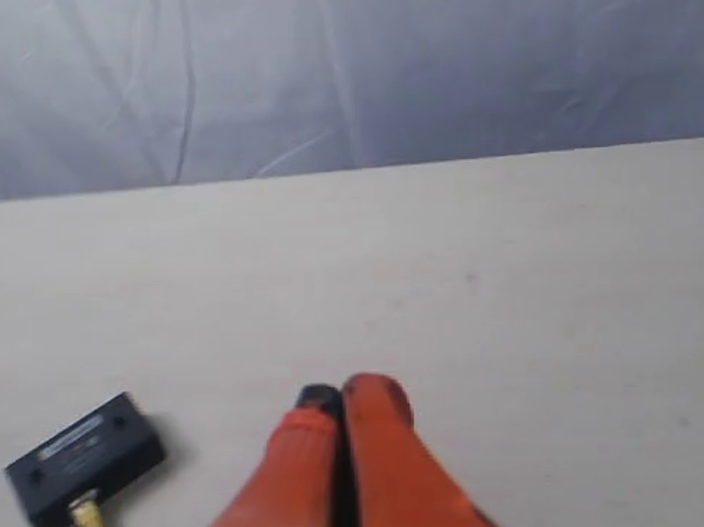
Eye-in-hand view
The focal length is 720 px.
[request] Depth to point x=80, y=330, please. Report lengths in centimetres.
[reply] 59.5 cm
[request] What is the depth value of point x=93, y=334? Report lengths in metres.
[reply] 0.588 m
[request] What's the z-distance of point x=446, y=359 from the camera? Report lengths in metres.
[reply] 0.483 m
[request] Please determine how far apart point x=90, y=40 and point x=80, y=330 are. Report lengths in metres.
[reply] 0.395 m
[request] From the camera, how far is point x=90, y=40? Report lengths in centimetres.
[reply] 82.6 cm
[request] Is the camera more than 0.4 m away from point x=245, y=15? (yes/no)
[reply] yes
